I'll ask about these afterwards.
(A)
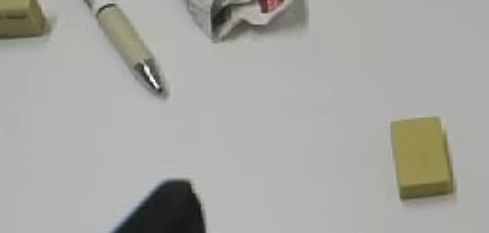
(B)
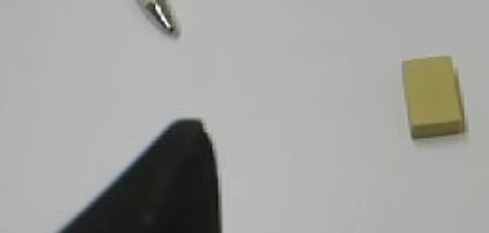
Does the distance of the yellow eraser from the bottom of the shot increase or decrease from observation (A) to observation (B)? increase
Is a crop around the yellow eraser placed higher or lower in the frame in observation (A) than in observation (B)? lower
